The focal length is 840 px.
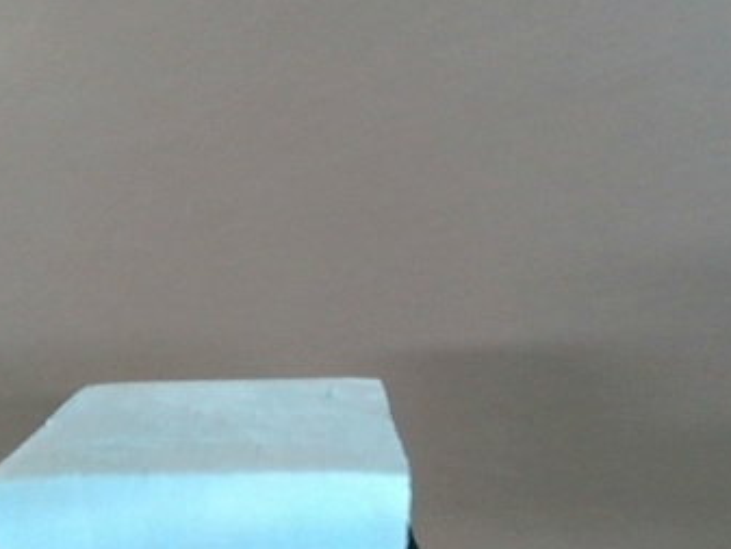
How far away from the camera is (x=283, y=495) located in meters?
0.122

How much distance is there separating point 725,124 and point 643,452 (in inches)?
4.70

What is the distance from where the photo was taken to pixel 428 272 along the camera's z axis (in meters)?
0.307

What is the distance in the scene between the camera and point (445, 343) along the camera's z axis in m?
0.311

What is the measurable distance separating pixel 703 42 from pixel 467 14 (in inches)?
3.12

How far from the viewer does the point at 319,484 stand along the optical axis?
12.2 cm

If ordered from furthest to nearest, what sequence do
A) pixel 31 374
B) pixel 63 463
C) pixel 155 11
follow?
pixel 31 374, pixel 155 11, pixel 63 463

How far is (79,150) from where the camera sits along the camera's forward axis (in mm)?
295

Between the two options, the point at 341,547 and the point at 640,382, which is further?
the point at 640,382

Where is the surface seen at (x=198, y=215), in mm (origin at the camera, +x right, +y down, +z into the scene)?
(-61, -21, 301)

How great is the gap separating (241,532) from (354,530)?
0.65 inches

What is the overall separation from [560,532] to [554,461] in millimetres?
29

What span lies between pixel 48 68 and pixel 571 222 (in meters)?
0.194

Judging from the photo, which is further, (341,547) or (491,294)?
(491,294)

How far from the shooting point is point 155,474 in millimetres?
120

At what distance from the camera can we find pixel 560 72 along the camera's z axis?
11.67 inches

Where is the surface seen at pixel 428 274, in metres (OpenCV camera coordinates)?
(0.022, 0.000, 0.307)

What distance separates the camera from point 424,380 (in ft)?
1.029

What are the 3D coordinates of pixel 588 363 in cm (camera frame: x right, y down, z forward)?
(7.9, 3.2, 31.4)

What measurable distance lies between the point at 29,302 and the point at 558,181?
198mm

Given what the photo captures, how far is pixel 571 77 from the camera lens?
297mm

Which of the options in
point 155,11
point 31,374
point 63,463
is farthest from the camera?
point 31,374
